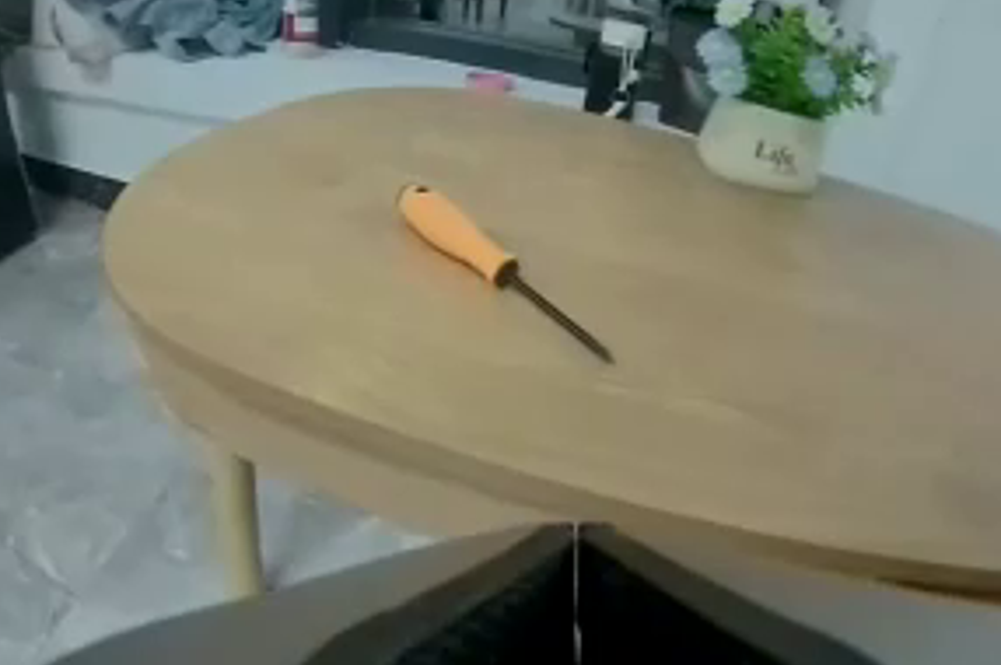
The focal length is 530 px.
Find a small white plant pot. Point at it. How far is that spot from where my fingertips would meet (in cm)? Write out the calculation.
Where the fingertips would meet: pixel (603, 501), depth ~ 11.0 cm
Small white plant pot: pixel (757, 145), depth ~ 47.3 cm
Ahead = object depth - fingertip depth = 47.3 - 11.0 = 36.3 cm
Right of the fingertips ~ 17.0 cm
Down from the fingertips ~ -16.0 cm
Distance = sqrt(ahead**2 + right**2 + down**2) = sqrt(36.3**2 + 17.0**2 + (-16.0)**2) = 43.2 cm
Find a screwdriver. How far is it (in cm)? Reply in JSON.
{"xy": [432, 215], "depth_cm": 29.6}
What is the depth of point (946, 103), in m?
0.639
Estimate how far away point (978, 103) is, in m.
0.628
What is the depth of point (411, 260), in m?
0.286
